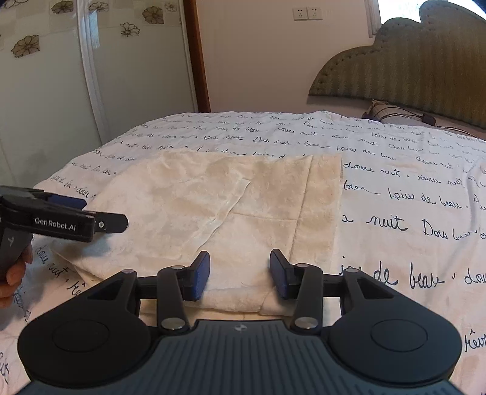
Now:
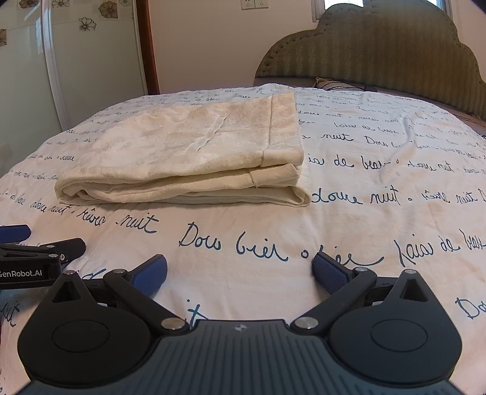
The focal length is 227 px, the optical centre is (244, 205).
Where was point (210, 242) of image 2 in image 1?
hidden
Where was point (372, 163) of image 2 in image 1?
[423, 278]
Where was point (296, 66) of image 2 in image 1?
[351, 85]
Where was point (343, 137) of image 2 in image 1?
[396, 224]
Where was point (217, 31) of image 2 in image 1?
[269, 42]
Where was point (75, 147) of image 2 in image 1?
[94, 179]
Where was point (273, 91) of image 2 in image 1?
[323, 122]
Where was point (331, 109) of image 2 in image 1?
[387, 161]
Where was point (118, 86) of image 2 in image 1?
[164, 93]
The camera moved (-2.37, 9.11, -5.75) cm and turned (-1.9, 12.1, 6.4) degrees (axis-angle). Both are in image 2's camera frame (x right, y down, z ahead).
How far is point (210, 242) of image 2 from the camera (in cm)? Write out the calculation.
Match in image 1: hidden, so can't triangulate
Estimated depth ≈ 15.8 cm
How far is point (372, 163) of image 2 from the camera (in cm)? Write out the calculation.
Match in image 1: (423, 278)
Lens distortion: too large to triangulate
Estimated depth ≈ 23.1 cm
